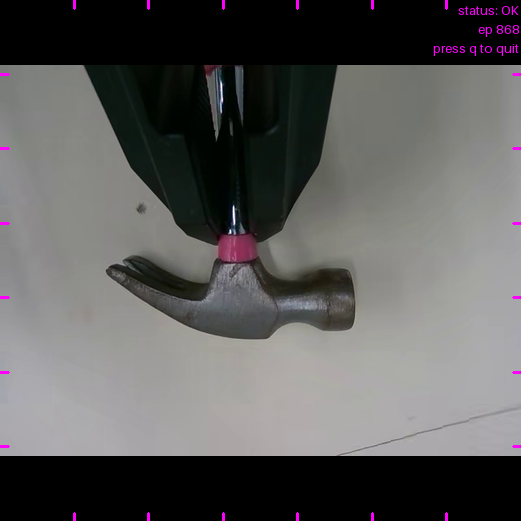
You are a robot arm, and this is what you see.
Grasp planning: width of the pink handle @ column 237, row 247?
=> Around 0.4 inches.
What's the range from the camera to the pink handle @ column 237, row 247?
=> Around 3.6 inches.
